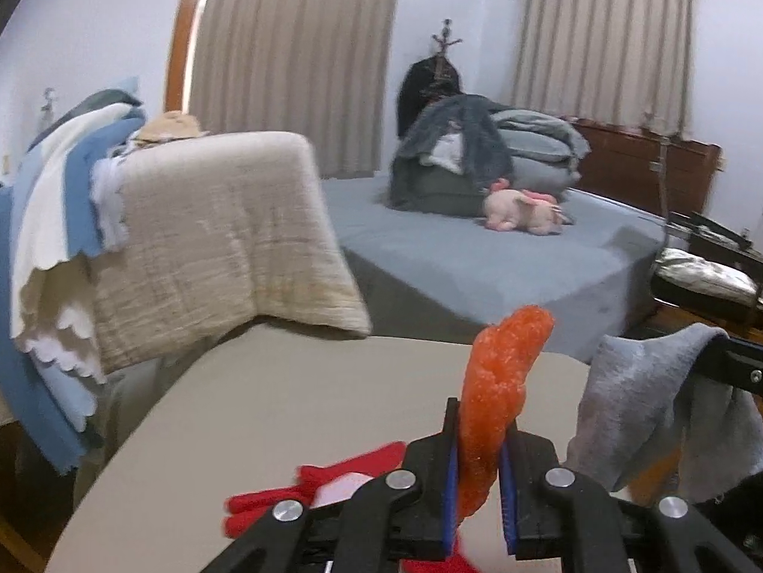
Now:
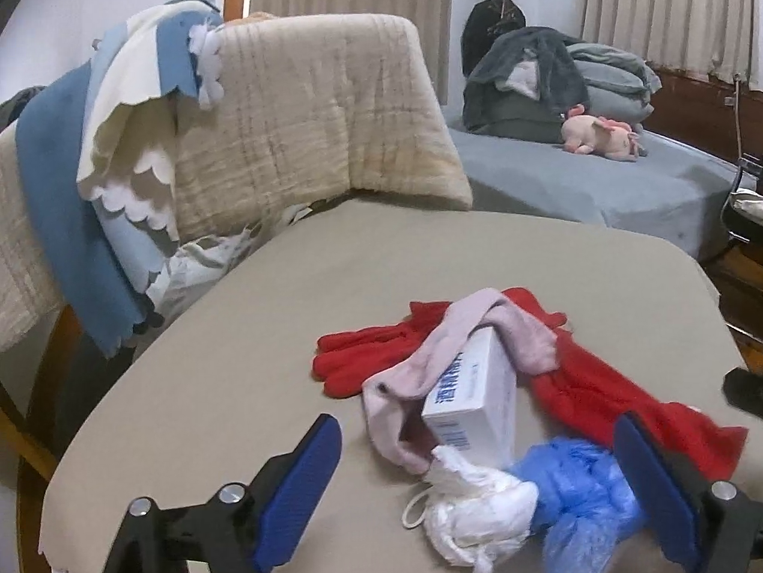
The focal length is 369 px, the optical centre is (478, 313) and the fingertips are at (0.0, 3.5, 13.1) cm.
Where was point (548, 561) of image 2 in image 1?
out of view
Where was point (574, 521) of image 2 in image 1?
out of view
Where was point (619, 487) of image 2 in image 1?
out of view
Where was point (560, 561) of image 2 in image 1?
out of view
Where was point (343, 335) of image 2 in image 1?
[246, 497]
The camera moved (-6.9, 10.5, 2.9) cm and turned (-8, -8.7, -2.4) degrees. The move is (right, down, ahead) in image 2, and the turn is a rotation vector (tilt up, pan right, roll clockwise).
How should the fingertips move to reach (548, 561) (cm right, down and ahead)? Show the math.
In image 1: out of view, so can't triangulate
Depth by eye ≈ 12.6 cm
Right of the camera ≈ 2.9 cm
Down from the camera ≈ 10.3 cm
Offset = (right, down, depth) − fingertips = (2.9, 10.3, 12.6) − (0.0, 3.5, 13.1) = (2.9, 6.8, -0.5) cm
Would the fingertips close on that exact spot? no
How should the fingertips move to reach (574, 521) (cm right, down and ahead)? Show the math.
In image 1: out of view, so can't triangulate
Depth by eye ≈ 14.6 cm
Right of the camera ≈ 4.4 cm
Down from the camera ≈ 9.6 cm
Offset = (right, down, depth) − fingertips = (4.4, 9.6, 14.6) − (0.0, 3.5, 13.1) = (4.4, 6.1, 1.5) cm
Would the fingertips close on that exact spot? no
